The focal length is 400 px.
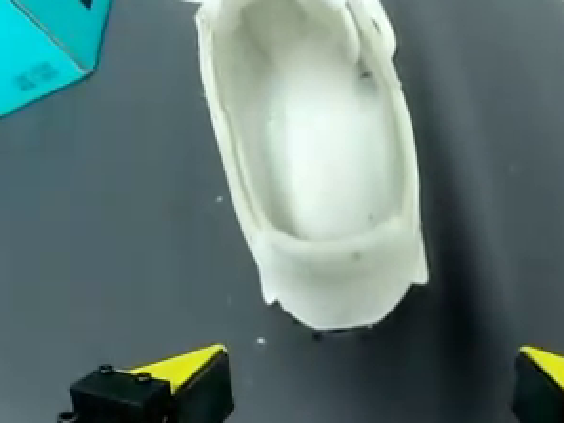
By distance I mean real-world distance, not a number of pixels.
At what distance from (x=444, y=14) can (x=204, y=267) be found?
0.785 feet

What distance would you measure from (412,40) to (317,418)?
25.0 centimetres

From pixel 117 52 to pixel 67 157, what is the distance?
0.09 metres

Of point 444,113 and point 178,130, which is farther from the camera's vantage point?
point 178,130

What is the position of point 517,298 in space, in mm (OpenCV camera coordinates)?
(133, 52, 200)

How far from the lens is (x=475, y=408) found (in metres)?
0.19

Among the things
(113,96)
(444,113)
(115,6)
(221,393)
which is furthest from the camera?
(115,6)

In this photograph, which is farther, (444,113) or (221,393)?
(444,113)

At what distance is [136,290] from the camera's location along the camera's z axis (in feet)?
0.82

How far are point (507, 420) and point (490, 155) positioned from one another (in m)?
0.16

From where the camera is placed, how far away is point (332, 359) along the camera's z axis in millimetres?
216

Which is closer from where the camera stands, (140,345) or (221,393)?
(221,393)

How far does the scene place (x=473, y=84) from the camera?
233 mm

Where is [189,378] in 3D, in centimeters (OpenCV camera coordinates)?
(-2.4, 4.0, 9.2)

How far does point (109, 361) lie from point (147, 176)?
0.418ft

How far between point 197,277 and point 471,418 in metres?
0.18

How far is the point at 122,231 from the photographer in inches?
10.27

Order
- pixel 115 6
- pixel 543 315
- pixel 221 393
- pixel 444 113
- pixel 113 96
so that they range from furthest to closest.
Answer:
pixel 115 6 → pixel 113 96 → pixel 444 113 → pixel 543 315 → pixel 221 393

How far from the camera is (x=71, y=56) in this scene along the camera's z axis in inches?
10.58

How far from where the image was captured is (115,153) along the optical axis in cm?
27.6

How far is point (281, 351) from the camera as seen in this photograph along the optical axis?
223mm

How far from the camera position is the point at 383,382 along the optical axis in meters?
0.21

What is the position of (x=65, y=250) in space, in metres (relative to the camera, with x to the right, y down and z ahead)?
(-0.164, 0.029, 0.269)
